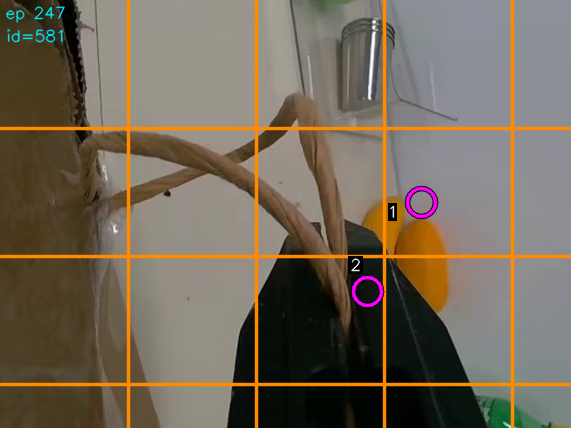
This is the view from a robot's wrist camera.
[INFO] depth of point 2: 2.6 inches.
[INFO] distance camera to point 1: 22.3 inches.
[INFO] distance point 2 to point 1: 20.7 inches.
